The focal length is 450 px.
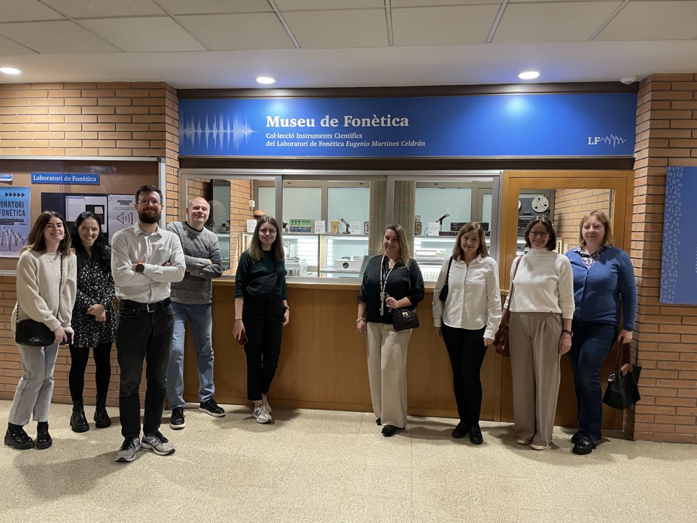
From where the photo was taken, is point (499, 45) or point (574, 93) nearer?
point (499, 45)

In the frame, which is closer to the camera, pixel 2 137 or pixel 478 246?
pixel 478 246

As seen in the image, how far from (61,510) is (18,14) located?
296 cm

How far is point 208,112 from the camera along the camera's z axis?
4199 millimetres

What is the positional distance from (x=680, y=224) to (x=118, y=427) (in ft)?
15.7

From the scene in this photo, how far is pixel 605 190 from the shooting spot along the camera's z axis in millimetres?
3812

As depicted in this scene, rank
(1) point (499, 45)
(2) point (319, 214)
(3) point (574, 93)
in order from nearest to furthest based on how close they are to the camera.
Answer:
(1) point (499, 45) < (3) point (574, 93) < (2) point (319, 214)

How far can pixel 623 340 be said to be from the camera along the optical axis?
348cm

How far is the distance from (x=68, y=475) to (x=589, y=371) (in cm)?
376

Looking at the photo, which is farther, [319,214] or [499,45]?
[319,214]

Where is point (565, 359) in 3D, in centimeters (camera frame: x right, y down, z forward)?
(184, 83, 381)

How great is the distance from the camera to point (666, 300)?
3549mm

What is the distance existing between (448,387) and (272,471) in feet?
5.69

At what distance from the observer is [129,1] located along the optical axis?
2.59 meters

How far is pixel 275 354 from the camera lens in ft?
12.5

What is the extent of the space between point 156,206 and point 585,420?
140 inches

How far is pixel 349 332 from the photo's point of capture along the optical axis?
4.09 m

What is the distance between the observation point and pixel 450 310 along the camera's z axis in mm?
3537

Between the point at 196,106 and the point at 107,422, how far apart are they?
2864mm

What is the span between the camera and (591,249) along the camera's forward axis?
11.6 ft

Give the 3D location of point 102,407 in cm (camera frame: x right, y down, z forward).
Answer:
(-201, 119, 368)

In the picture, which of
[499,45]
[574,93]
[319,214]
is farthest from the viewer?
[319,214]

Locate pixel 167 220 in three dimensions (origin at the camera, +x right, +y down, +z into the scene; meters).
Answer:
(-1.65, -0.38, 4.12)
